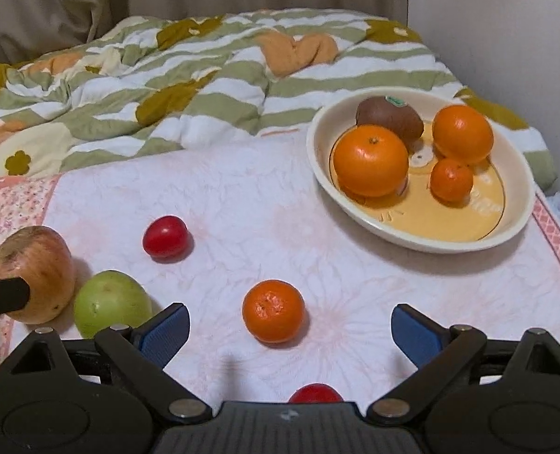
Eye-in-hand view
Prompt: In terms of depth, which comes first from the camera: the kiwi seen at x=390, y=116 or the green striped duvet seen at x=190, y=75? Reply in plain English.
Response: From the camera's viewpoint, the closer of the kiwi seen at x=390, y=116 and the green striped duvet seen at x=190, y=75 is the kiwi.

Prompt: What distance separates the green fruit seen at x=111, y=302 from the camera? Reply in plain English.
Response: From the viewpoint of this photo, the green fruit seen at x=111, y=302 is 7.1 inches away.

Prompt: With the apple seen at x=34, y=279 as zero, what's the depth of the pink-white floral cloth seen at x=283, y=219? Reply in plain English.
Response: Depth-wise, the pink-white floral cloth seen at x=283, y=219 exceeds the apple seen at x=34, y=279 by 3.4 inches.

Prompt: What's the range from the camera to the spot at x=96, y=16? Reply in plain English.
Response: The camera is separated from the spot at x=96, y=16 by 38.4 inches.

